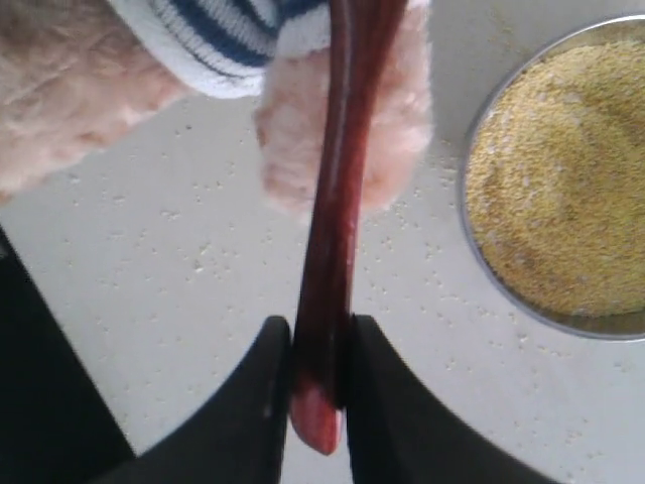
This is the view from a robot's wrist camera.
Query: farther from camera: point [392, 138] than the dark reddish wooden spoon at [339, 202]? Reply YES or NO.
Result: YES
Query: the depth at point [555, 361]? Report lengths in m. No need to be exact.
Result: 0.29
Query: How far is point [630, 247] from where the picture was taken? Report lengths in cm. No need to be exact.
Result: 24
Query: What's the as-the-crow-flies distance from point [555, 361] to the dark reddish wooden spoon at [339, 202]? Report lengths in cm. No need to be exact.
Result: 24
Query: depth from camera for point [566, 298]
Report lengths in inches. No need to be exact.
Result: 9
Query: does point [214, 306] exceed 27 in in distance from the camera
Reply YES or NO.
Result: NO
